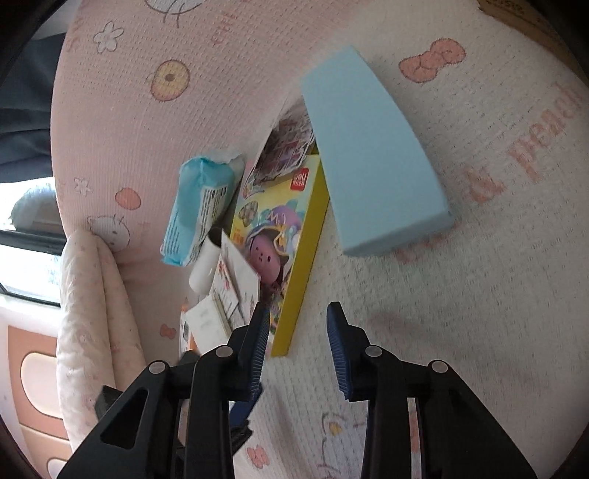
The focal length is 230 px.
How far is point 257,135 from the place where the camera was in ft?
0.91

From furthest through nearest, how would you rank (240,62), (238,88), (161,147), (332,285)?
(161,147)
(238,88)
(240,62)
(332,285)

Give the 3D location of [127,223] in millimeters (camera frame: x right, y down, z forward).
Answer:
(-397, -59, 423)

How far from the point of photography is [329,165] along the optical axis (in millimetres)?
119

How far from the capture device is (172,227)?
0.765 ft

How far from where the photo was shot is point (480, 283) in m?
0.08

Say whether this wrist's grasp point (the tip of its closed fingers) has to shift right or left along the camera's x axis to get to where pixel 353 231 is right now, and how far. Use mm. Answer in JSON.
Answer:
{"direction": "right", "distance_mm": 26}

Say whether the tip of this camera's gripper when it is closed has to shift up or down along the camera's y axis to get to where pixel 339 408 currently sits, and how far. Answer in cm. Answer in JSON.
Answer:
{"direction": "down", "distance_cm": 7.9}

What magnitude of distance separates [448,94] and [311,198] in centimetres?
12.2

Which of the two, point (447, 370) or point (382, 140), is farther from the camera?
point (382, 140)

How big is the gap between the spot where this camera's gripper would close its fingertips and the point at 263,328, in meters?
0.04

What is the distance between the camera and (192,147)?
1.005 feet

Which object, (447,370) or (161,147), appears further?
(161,147)

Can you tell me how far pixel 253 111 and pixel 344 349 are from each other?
30.2 cm

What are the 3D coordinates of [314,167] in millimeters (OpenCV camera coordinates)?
(13, -59, 158)

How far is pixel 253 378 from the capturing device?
0.07 m

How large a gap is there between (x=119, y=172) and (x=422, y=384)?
1.621 feet

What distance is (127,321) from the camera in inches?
15.92

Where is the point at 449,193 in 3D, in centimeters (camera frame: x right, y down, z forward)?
(8.1, -2.9, 9.7)

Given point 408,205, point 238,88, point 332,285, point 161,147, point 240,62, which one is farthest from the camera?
point 161,147

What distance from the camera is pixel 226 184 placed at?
0.23 metres

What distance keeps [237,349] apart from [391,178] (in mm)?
98

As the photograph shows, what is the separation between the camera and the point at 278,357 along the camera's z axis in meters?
0.19

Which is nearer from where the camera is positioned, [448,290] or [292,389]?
[448,290]

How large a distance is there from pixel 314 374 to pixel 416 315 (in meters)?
0.10

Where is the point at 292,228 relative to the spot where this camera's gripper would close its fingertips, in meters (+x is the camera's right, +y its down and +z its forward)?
(-0.004, -0.052, 0.039)

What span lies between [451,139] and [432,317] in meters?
0.10
